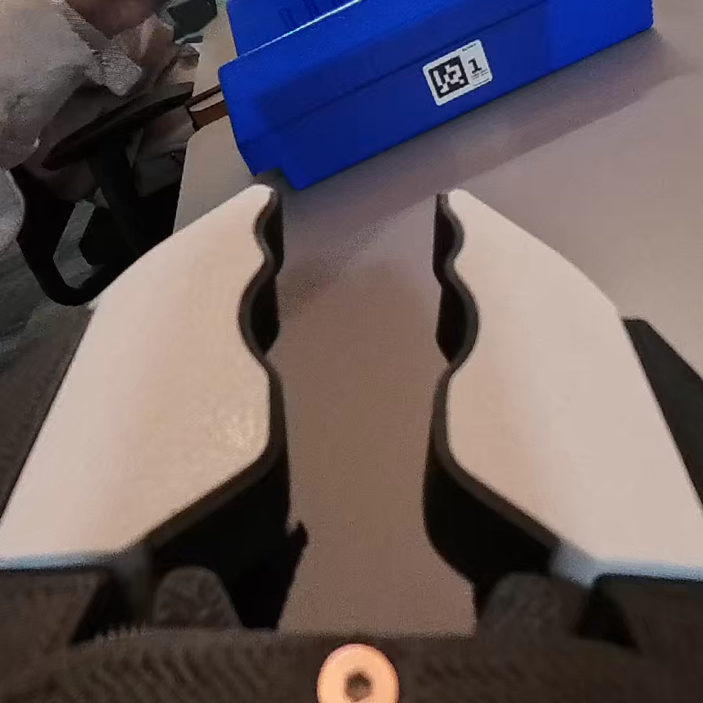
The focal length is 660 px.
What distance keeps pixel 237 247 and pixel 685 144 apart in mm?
285

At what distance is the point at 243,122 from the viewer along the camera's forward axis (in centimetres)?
39.9

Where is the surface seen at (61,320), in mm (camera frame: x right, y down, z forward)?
(-40, -5, 93)

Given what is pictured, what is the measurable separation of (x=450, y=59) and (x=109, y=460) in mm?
384

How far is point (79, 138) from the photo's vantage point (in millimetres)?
872

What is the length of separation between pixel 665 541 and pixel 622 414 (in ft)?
0.054

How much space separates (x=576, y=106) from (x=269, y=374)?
0.357m

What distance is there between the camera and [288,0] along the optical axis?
53.0 cm

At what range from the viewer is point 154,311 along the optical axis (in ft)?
0.312

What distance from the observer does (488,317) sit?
0.095 meters

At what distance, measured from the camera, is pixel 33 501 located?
0.237ft

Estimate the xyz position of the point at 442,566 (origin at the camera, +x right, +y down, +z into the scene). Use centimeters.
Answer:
(2.8, 6.4, 22.1)

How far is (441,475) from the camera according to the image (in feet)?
0.255

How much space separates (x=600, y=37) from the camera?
1.311 feet

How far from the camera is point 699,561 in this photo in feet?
0.224

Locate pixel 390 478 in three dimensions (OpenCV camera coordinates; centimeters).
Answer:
(1.4, 4.2, 25.1)
